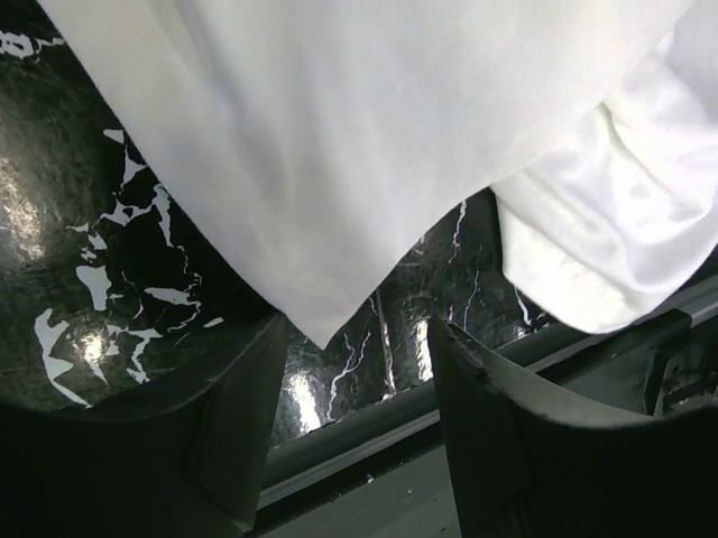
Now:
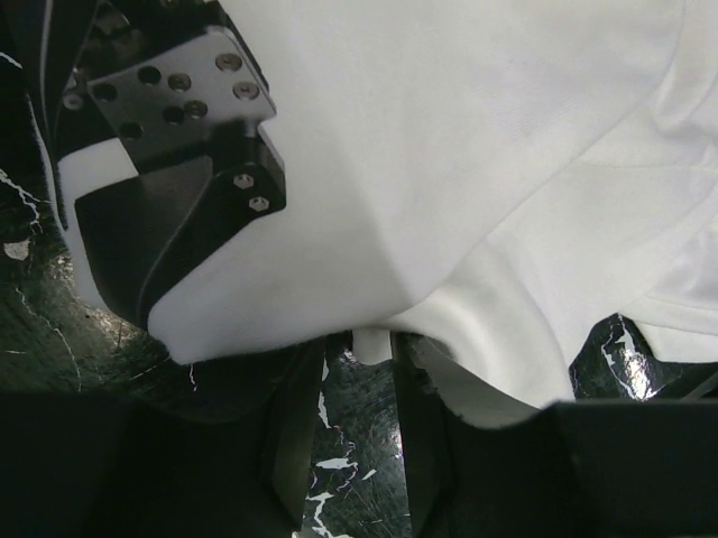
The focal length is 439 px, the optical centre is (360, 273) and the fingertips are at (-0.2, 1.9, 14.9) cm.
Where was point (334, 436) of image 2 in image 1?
[177, 261]
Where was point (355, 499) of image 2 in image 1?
[189, 348]
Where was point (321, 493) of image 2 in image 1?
[146, 329]
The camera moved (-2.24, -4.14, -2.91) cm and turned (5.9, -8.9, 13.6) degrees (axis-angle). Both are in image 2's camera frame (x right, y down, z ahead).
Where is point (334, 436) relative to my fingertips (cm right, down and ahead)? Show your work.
In image 1: (177, 261)
Lens distortion: small
Corrected for the turn = (177, 261) rotated by (-5.9, 8.9, -13.6) degrees = (259, 339)
Disparity in y = 339 - 436 = -97 px
Pixels from centre = 339 - 273 = 66 px
Depth = (focal length · move down - pixels from centre · move ahead) / disparity = (439 · (-4.14) - 66 · (-2.91)) / (-97) = (-1817.46 - (-192.06)) / (-97) = -1625.4 / (-97) = 16.8 cm
Right of the camera = (x - centre x) · depth / focal length = (334 - 360) · 16.8 / 439 = -1.0 cm
Down from the camera = (y - centre y) · depth / focal length = (436 - 273) · 16.8 / 439 = 6.2 cm
From the fingertips = (right, down, depth) - fingertips = (-1.0, 6.2, 16.8) - (-0.2, 1.9, 14.9) = (-0.8, 4.3, 1.9) cm
If I closed now, would that point be between the fingertips? no
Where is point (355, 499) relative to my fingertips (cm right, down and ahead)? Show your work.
In image 1: (189, 348)
Lens distortion: small
Corrected for the turn = (189, 348) rotated by (-5.9, 8.9, -13.6) degrees = (287, 421)
Disparity in y = 421 - 499 = -78 px
Pixels from centre = 421 - 273 = 148 px
Depth = (focal length · move down - pixels from centre · move ahead) / disparity = (439 · (-4.14) - 148 · (-2.91)) / (-78) = (-1817.46 - (-430.68)) / (-78) = -1386.78 / (-78) = 17.8 cm
Right of the camera = (x - centre x) · depth / focal length = (355 - 360) · 17.8 / 439 = -0.2 cm
Down from the camera = (y - centre y) · depth / focal length = (499 - 273) · 17.8 / 439 = 9.2 cm
From the fingertips = (right, down, depth) - fingertips = (-0.2, 9.2, 17.8) - (-0.2, 1.9, 14.9) = (0.0, 7.3, 2.9) cm
If I closed now, would that point be between the fingertips? no
